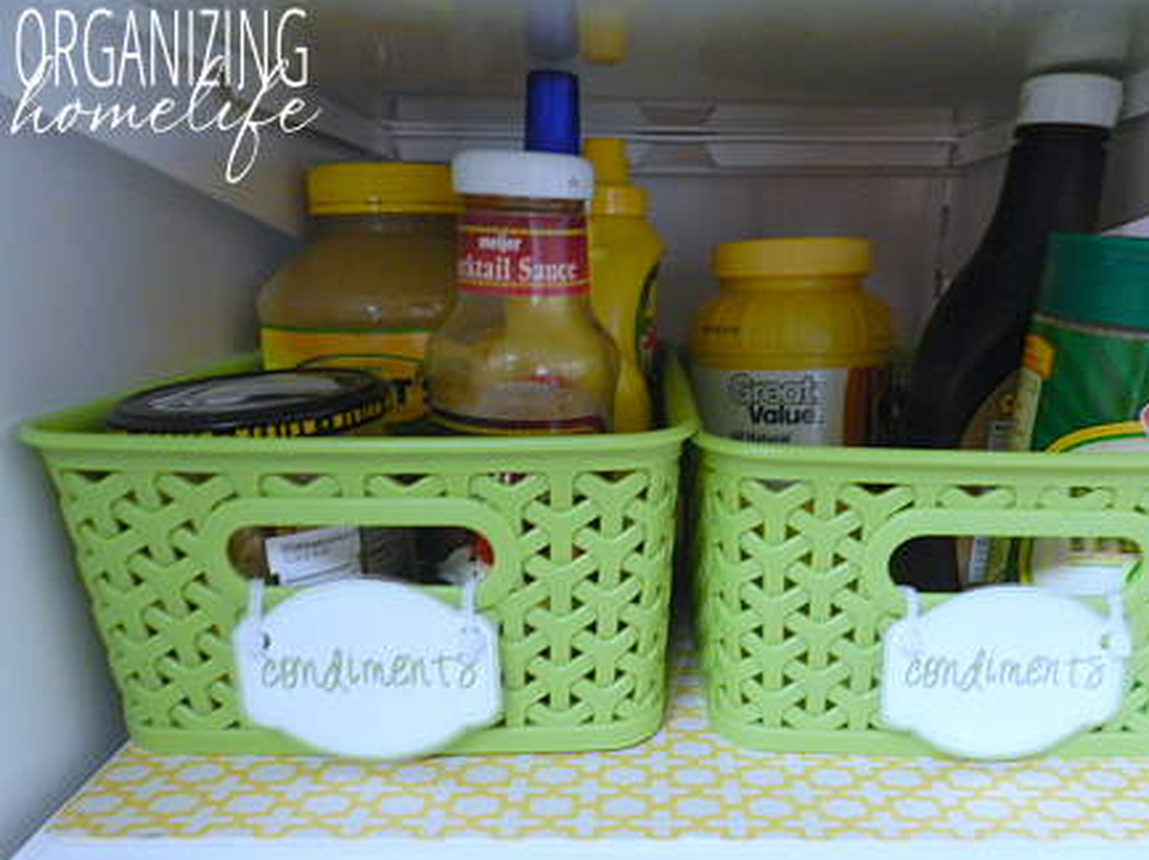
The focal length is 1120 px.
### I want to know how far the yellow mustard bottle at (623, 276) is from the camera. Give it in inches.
16.2 inches

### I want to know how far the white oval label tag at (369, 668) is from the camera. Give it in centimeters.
33.0 centimeters

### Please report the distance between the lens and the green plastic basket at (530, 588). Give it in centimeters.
32.9 centimeters

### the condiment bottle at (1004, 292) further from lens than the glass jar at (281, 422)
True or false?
true

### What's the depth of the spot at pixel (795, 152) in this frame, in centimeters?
55.2 centimeters

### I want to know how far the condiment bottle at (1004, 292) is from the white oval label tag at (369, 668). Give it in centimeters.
27.0 centimeters

